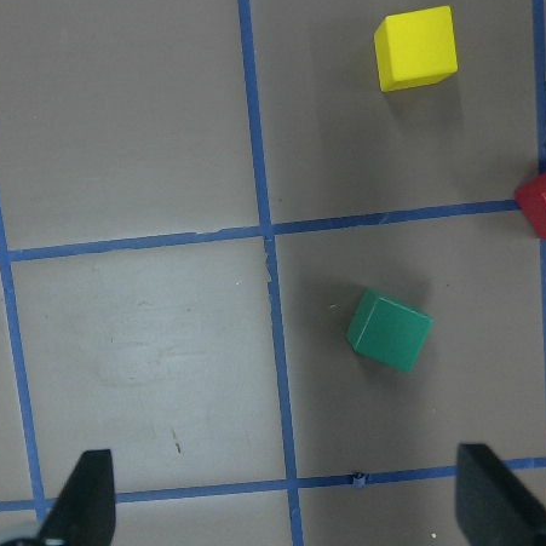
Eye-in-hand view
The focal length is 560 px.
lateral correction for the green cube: right 10.7 centimeters
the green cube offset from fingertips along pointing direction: 29.1 centimeters
